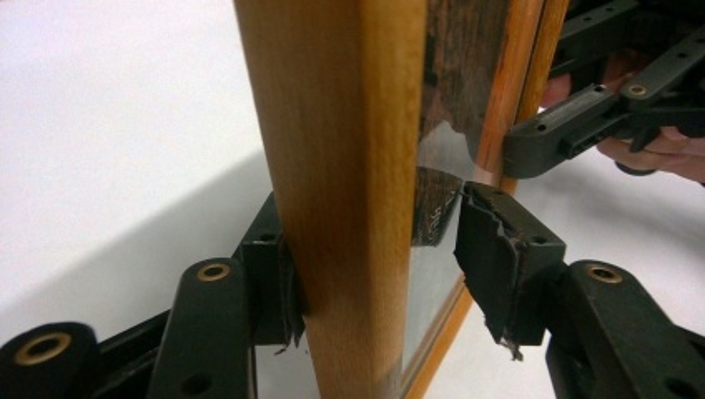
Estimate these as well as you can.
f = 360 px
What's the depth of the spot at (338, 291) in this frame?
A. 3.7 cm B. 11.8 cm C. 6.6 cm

C

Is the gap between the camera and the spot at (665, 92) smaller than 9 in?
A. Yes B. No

A

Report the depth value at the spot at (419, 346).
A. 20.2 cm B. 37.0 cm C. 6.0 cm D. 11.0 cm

D

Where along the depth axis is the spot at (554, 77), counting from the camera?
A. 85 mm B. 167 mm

B

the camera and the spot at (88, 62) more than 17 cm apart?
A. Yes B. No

A

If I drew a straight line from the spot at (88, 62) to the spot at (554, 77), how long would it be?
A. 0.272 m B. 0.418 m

A

